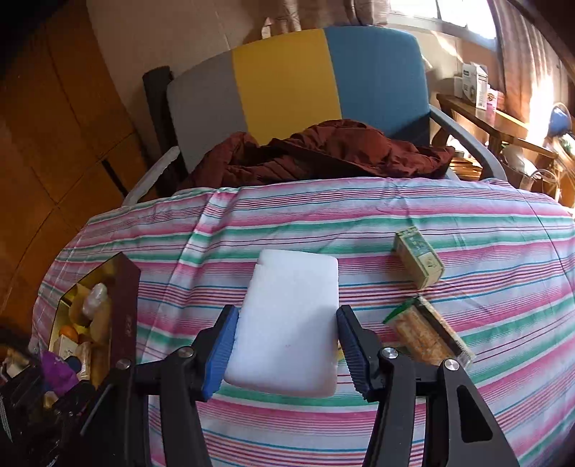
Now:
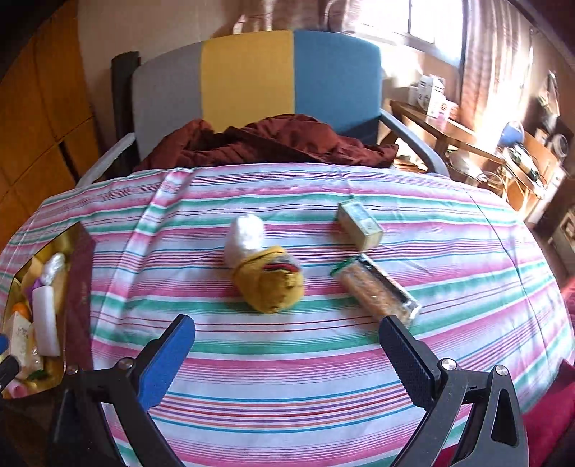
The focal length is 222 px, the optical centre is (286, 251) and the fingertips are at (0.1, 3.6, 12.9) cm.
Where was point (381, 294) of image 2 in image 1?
[435, 346]
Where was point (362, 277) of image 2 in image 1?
[417, 327]
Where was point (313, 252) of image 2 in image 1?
[367, 292]
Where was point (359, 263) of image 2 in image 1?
[415, 308]
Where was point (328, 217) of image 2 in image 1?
[385, 248]
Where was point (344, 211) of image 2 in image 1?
[402, 243]
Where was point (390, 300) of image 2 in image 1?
[444, 353]
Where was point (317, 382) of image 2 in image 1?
[354, 435]
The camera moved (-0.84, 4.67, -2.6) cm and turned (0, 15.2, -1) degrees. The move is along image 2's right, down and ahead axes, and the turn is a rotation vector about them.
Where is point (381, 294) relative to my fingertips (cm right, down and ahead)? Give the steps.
Same point in image 1: (435, 346)
Lens distortion: too large to triangulate
Depth ≈ 21.9 cm
Right of the camera ≈ 10.2 cm
Down from the camera ≈ 4.5 cm
Offset = (right, down, depth) - fingertips = (10.2, 4.5, 21.9) - (0.1, 3.6, 12.9) = (10.1, 0.9, 9.0) cm
If I closed now, would that point be between the fingertips? no
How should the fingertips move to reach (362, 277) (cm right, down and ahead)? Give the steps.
Same point in image 1: (417, 327)
Lens distortion: too large to triangulate
Depth ≈ 23.2 cm
Right of the camera ≈ 8.4 cm
Down from the camera ≈ 2.9 cm
Offset = (right, down, depth) - fingertips = (8.4, 2.9, 23.2) - (0.1, 3.6, 12.9) = (8.3, -0.7, 10.3) cm
If I closed now, would that point be between the fingertips? no
